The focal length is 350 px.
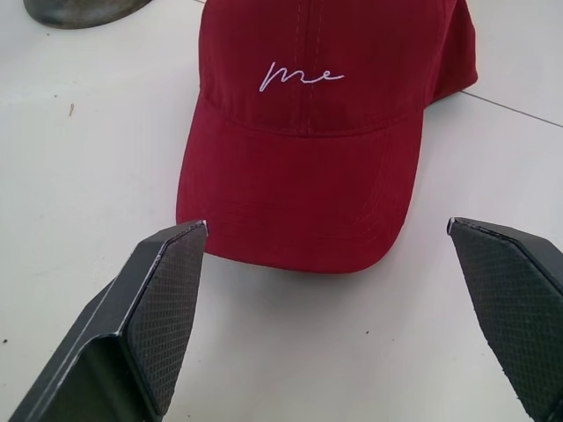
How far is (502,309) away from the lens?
0.078m

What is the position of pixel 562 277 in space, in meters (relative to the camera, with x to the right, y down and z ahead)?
(0.053, 0.012, 0.063)

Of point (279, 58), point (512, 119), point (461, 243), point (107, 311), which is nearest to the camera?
point (107, 311)

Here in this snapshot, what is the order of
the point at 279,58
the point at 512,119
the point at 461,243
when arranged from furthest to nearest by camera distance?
the point at 512,119 > the point at 279,58 > the point at 461,243

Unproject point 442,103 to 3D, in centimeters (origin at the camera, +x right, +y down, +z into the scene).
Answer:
(11.8, -7.7, 24.6)

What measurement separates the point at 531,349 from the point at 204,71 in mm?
174

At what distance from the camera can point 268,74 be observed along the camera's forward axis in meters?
0.157

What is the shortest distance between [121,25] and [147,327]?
0.354m

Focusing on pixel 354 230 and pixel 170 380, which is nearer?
pixel 170 380

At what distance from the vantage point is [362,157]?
16.8 cm

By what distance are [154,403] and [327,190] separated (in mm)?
117

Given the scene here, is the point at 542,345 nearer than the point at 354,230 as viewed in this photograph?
Yes

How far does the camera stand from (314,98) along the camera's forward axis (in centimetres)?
15.8

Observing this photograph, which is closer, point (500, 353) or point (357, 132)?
point (500, 353)

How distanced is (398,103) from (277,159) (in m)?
0.068

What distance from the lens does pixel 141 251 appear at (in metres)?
0.074

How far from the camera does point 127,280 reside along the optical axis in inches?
2.59

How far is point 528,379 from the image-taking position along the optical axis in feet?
0.227

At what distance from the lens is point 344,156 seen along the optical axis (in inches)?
6.55

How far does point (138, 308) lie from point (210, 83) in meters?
0.143

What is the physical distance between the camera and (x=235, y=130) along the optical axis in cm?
17.4

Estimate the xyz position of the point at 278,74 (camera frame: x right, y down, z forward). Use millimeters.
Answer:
(1, -61, 156)
